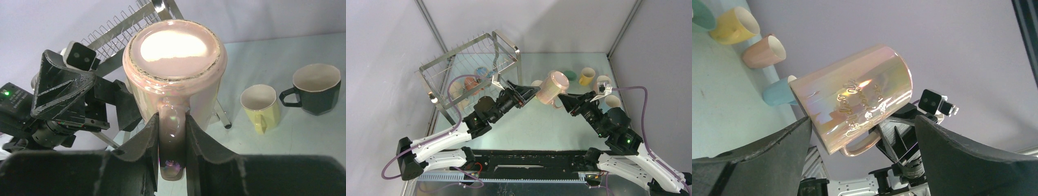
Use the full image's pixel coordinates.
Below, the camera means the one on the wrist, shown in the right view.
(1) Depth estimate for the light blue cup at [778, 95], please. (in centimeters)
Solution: 56.6 cm
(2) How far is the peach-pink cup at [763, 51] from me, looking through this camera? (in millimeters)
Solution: 532 mm
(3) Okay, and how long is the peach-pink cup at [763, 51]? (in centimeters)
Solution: 13.0 cm
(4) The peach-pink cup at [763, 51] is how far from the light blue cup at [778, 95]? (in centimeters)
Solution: 14.2 cm
